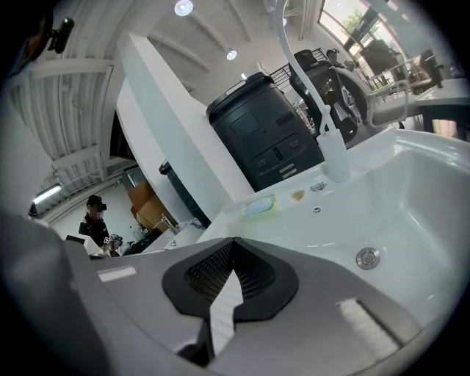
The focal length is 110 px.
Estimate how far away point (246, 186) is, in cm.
62.5
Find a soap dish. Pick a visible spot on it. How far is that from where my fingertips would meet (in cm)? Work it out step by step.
Where the fingertips would meet: pixel (228, 236), depth ~ 10.7 cm
Soap dish: pixel (259, 207), depth ~ 31.2 cm
Forward = object depth - fingertip depth = 31.2 - 10.7 = 20.5 cm
Right of the fingertips ~ 7.5 cm
Down from the fingertips ~ 1.3 cm
Total distance = sqrt(forward**2 + right**2 + down**2) = sqrt(20.5**2 + 7.5**2 + 1.3**2) = 21.9 cm
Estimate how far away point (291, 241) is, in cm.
26.0
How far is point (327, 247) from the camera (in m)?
0.207
